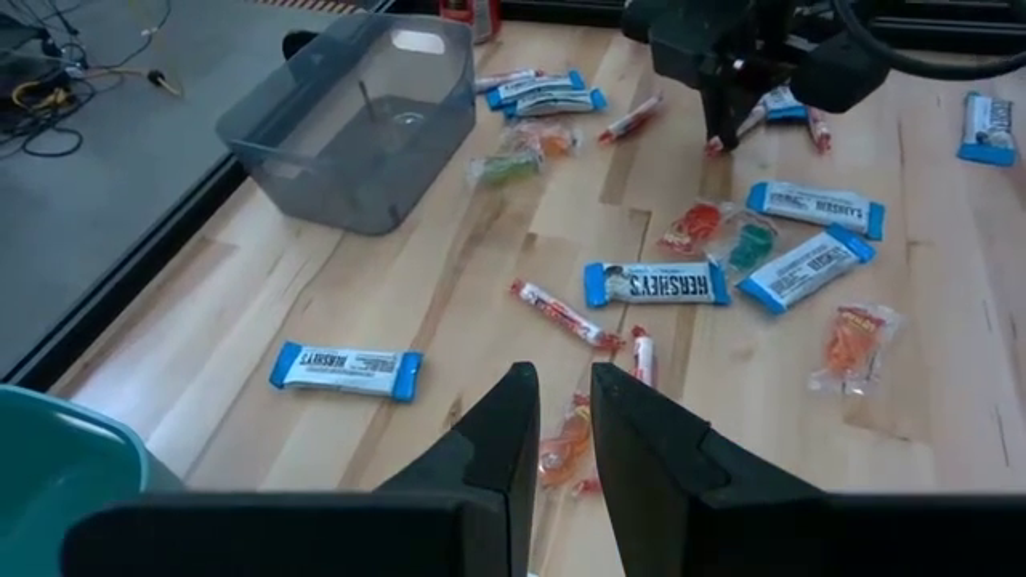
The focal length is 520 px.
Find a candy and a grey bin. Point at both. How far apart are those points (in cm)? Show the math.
Candy: pixel (375, 374), depth ≈ 32.5 cm
Grey bin: pixel (343, 135), depth ≈ 49.2 cm
Difference across the image ≈ 21.5 cm
Depth difference = 49.2 − 32.5 = 16.7 cm
Distance = √(difference across the image² + depth difference²) = √(21.5² + 16.7²) = 27.2 cm
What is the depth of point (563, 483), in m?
0.283
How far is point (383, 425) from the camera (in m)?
0.313
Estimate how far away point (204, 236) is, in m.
0.430
